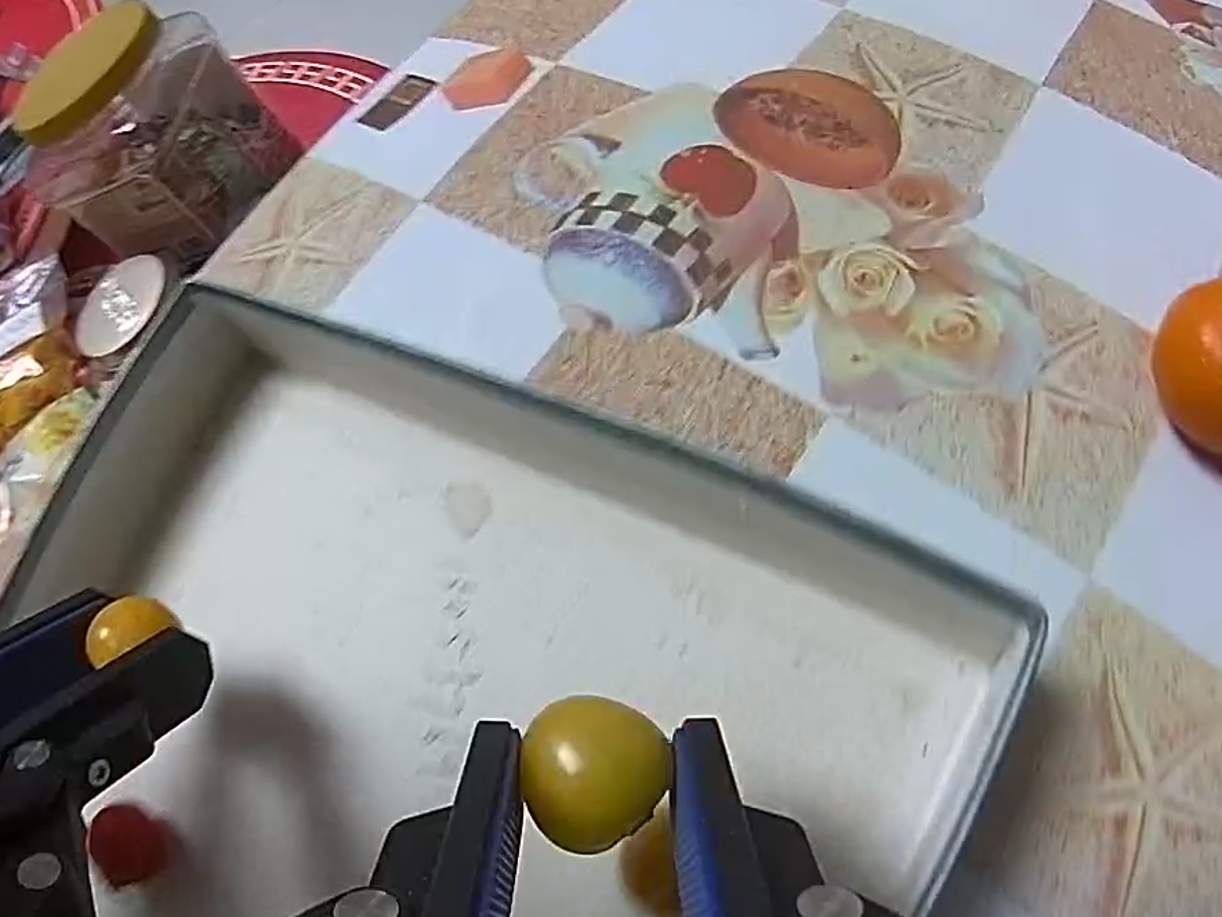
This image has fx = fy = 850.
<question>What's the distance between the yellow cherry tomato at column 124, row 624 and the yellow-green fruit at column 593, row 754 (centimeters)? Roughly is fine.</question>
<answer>10</answer>
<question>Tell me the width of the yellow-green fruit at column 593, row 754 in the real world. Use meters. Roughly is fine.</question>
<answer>0.02</answer>
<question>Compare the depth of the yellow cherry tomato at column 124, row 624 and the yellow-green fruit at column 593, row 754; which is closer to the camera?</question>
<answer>yellow-green fruit</answer>
